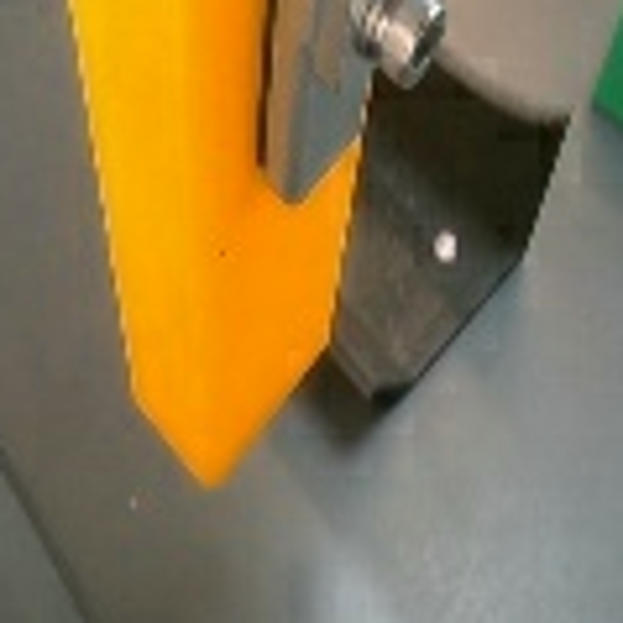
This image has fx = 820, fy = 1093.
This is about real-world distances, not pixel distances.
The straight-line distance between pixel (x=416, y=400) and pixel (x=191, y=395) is 18 cm.
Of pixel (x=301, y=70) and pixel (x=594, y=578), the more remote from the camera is pixel (x=594, y=578).
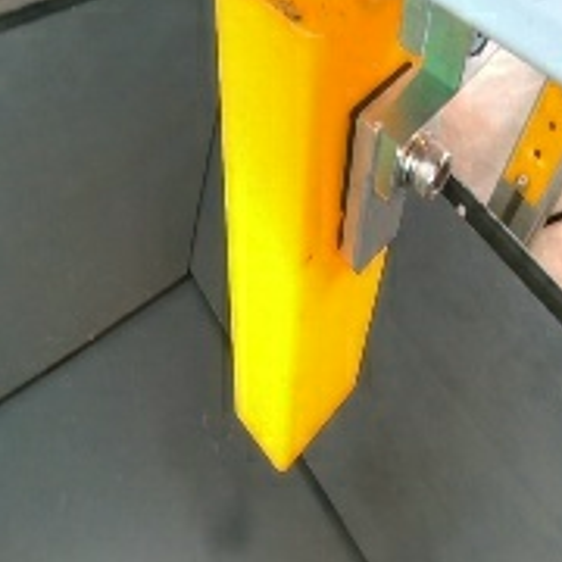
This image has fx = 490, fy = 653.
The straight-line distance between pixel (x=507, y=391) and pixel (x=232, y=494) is 22 cm.
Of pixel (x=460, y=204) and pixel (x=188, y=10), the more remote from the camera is pixel (x=188, y=10).
